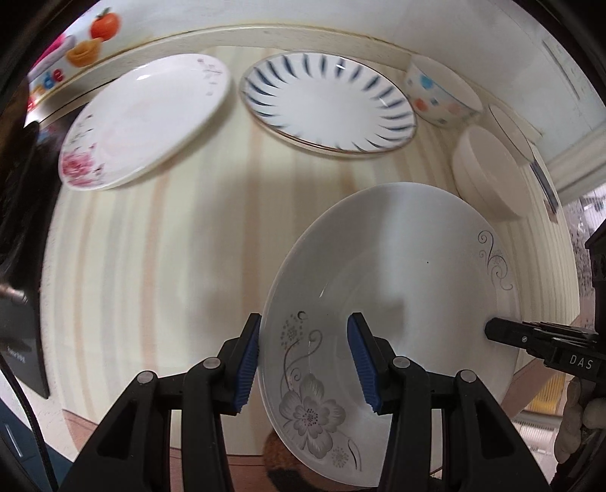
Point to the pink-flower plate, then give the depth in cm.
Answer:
[144, 117], 18.2 cm

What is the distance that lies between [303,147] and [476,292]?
19.4 centimetres

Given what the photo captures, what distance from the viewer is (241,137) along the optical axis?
0.191 metres

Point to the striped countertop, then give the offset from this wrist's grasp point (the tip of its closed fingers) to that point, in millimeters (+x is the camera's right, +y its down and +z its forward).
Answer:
(159, 257), offset (-113, -34, 25)

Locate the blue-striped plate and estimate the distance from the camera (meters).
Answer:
[329,109], 0.215 meters

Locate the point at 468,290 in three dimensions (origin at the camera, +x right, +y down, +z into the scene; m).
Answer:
(0.126, 0.026, 0.145)

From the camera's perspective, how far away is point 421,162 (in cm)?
22.1

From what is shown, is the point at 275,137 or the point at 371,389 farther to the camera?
the point at 275,137

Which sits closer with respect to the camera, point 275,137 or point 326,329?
point 326,329

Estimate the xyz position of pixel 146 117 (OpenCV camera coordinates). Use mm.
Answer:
(-180, -157, 182)

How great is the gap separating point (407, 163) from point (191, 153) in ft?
0.710

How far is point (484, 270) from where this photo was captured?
14.2cm

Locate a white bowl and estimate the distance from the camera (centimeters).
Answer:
(492, 174), 20.6 centimeters

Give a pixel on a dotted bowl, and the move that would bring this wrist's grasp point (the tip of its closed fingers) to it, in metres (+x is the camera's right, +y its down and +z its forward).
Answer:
(439,94), offset (0.164, -0.231, 0.064)

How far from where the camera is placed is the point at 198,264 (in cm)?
16.0

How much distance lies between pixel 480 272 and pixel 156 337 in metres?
0.254

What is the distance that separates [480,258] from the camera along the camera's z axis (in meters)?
0.143

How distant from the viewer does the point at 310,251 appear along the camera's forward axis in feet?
0.392

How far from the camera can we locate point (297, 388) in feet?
0.351

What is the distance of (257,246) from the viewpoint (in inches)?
6.74

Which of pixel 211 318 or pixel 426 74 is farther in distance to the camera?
pixel 426 74

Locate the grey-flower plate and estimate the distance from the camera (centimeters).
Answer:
(390, 299), 14.3 centimeters

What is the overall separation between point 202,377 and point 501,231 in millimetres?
349
